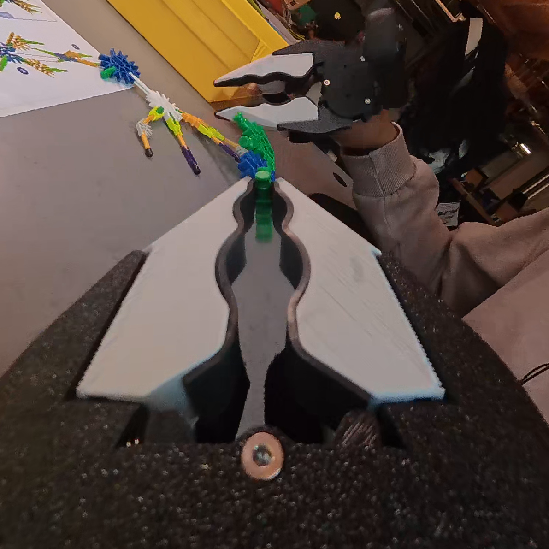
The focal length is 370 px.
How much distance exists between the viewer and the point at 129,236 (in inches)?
8.84

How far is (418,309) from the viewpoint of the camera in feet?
0.27

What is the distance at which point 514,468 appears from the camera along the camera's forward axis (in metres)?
0.06

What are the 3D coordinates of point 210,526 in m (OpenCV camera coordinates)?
(-0.008, 0.030, 0.050)

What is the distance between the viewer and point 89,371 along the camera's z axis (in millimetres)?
70

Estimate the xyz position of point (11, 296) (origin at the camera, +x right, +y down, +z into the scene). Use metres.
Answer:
(-0.112, 0.007, 0.159)

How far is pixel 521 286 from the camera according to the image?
0.38m

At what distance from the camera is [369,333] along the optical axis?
7.8cm

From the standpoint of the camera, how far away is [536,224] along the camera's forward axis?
0.42 metres

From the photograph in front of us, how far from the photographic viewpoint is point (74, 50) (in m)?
0.30

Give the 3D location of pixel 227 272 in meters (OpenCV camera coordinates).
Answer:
(-0.012, -0.002, 0.095)

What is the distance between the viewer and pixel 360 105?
33.9cm
